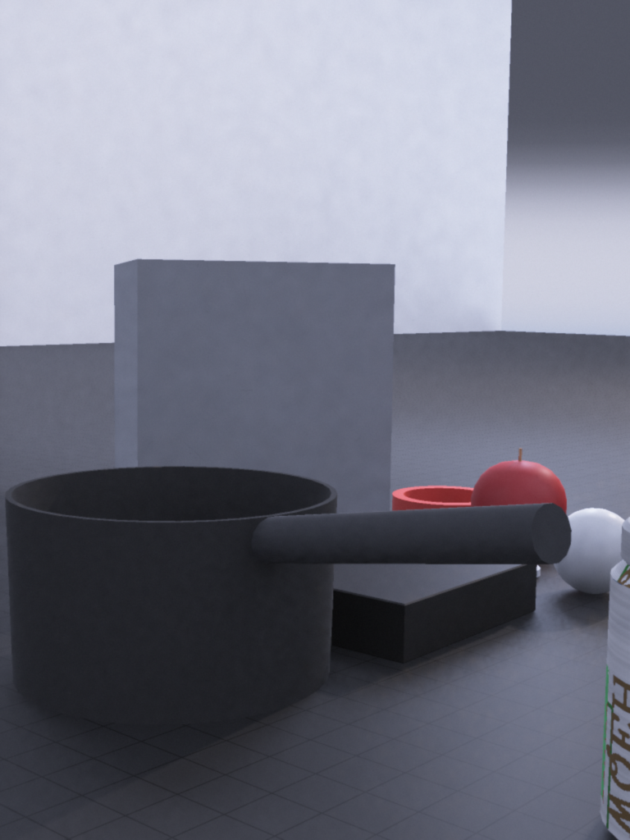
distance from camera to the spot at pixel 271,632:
22.2 in
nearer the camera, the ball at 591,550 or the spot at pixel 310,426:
the ball at 591,550
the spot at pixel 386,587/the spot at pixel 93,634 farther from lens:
the spot at pixel 386,587
